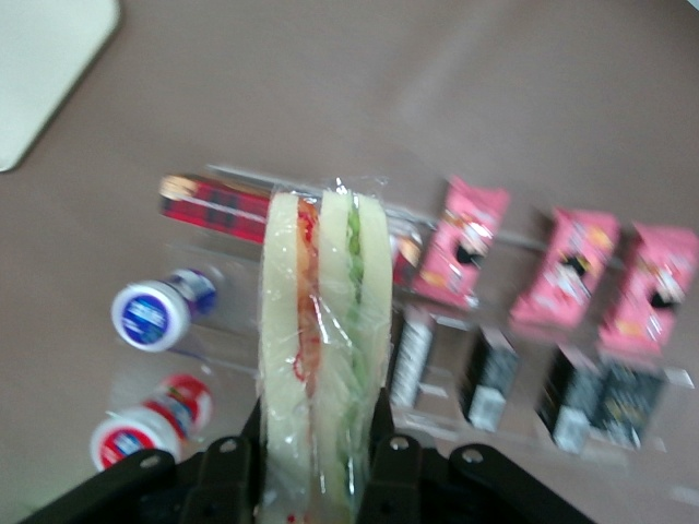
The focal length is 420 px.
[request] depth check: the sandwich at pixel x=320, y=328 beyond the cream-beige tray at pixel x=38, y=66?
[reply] no
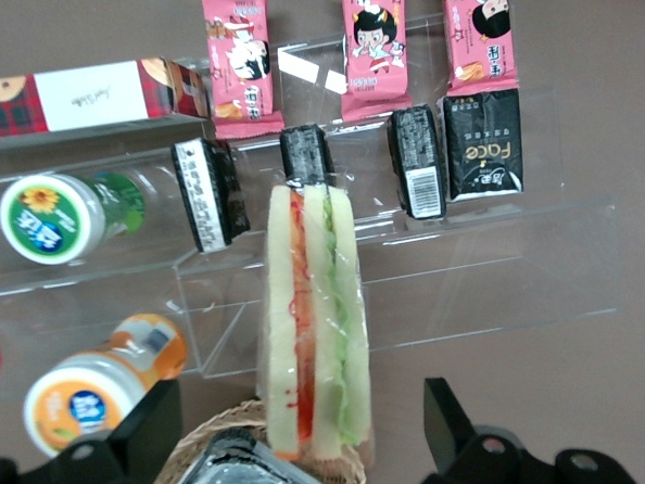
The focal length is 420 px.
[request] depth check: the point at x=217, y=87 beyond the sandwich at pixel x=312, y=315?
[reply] yes
